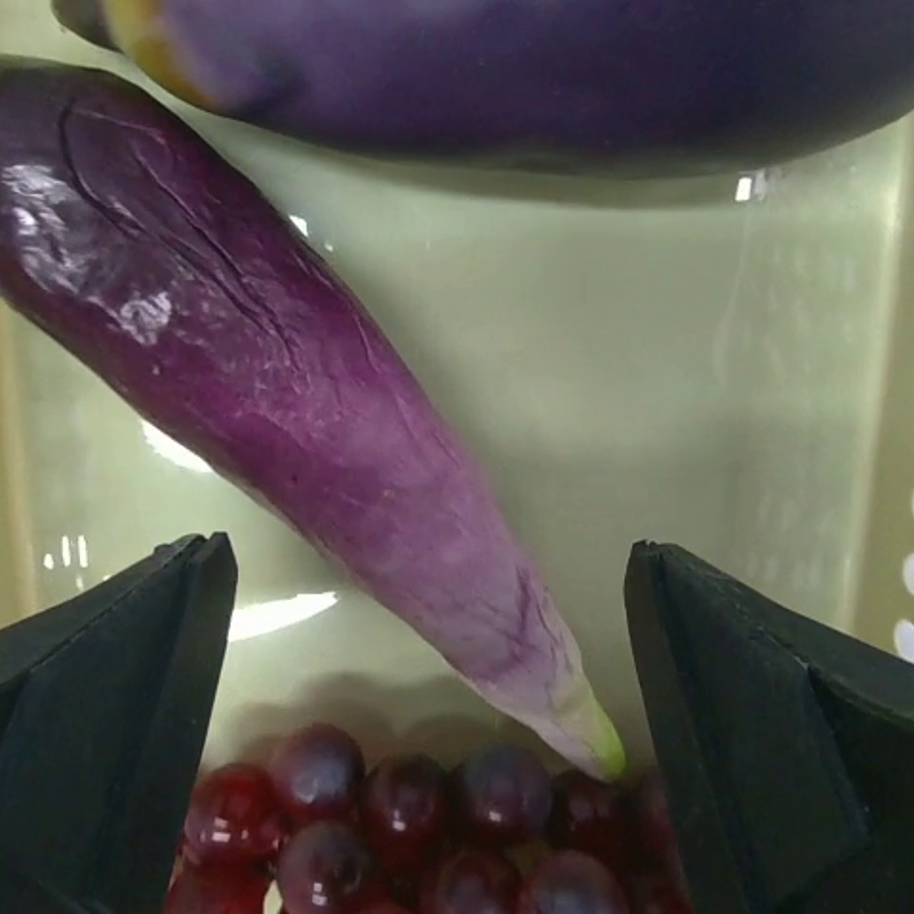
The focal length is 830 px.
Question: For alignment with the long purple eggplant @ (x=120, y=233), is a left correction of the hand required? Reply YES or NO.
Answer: YES

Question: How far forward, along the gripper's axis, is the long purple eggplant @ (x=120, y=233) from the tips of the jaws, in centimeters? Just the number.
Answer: 2.7

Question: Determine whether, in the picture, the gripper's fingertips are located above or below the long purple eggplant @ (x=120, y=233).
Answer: below

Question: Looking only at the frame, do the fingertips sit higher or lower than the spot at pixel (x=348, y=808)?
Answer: higher

